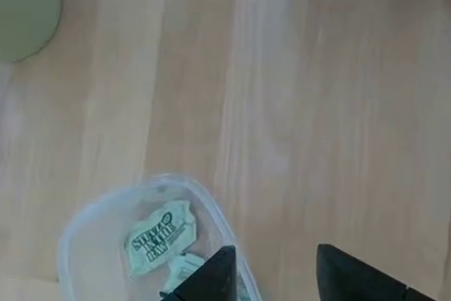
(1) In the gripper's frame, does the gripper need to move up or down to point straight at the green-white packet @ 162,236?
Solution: down
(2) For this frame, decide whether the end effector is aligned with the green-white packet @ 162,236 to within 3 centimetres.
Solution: No
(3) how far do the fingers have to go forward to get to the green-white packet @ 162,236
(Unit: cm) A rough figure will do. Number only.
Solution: 10
